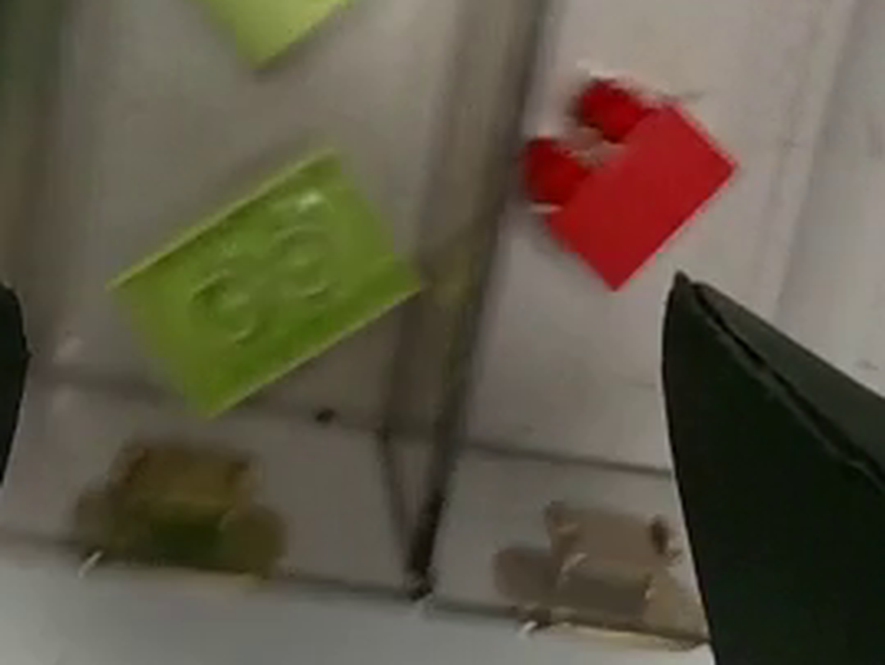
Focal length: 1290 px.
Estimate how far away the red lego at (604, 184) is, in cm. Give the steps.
True span ≈ 3.1 cm
Opposite edges: (555, 234), (680, 109)
Span in the image = √((680 − 555)² + (234 − 109)²) = 177 px
Depth = focal length × true span ÷ span in the image = 1290 × 3.1 ÷ 177 = 22.6 cm
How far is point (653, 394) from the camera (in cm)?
27.0
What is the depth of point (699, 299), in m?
0.137
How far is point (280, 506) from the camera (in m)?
0.227
